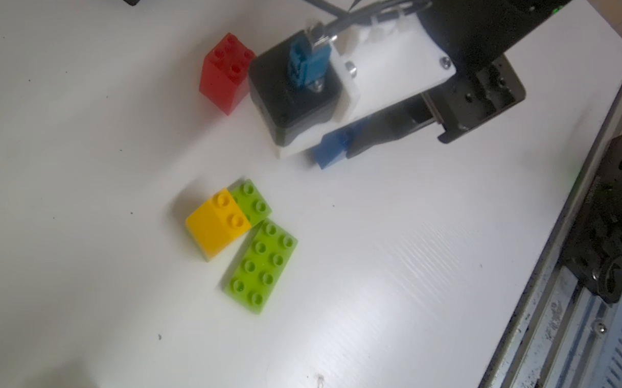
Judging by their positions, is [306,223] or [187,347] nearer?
[187,347]

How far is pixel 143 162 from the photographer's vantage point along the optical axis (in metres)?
0.244

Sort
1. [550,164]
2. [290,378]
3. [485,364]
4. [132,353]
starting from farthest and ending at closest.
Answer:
[550,164], [485,364], [290,378], [132,353]

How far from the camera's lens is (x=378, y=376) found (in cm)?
27.2

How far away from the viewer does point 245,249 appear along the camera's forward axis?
25.7 centimetres

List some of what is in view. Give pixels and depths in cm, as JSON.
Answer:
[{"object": "yellow square brick", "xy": [216, 222], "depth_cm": 22.0}]

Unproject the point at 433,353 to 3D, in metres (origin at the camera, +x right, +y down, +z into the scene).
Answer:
(0.100, 0.127, 0.299)

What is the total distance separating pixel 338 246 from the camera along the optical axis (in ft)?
0.956

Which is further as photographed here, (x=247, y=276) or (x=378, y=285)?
(x=378, y=285)

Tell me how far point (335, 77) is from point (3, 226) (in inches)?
8.75

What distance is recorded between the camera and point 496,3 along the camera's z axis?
0.168 meters

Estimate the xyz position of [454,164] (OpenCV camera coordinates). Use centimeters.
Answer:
(13.6, -2.4, 37.2)

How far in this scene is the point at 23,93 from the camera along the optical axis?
222 mm

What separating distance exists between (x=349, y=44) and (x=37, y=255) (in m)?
0.220

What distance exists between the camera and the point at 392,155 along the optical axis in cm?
34.4

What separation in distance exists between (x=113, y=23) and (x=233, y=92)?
4.50 inches

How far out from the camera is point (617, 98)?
0.526 m

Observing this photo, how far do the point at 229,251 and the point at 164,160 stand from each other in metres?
0.083
